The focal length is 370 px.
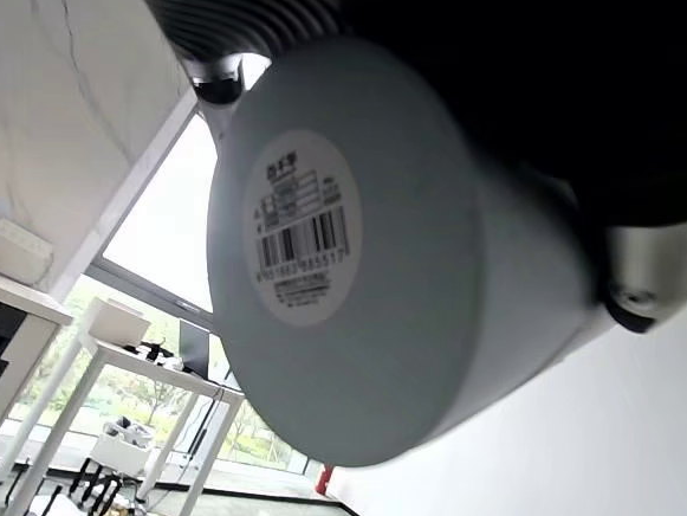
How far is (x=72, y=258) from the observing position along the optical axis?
1.403 m

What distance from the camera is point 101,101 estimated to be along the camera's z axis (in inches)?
50.98

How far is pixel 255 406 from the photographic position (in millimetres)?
80

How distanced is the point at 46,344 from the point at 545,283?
1.373 meters

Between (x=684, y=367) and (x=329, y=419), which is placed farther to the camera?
(x=684, y=367)

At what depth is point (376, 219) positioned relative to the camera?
6.1 cm

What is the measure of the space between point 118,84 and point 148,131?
169mm

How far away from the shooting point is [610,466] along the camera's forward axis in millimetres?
1460

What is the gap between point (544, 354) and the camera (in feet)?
0.246

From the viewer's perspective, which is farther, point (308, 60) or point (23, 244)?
point (23, 244)

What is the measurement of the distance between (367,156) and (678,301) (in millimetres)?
75

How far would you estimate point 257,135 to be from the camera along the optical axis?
0.250 feet

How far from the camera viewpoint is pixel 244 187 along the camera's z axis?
0.082 m

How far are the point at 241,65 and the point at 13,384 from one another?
54.63 inches

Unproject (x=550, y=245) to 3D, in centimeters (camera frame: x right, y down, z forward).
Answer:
(3.6, -0.2, 6.4)

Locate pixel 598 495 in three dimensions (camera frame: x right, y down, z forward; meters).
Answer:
(1.063, 0.988, 1.463)

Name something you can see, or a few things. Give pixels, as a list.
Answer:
- barcode label (304, 237)
- cup (322, 277)
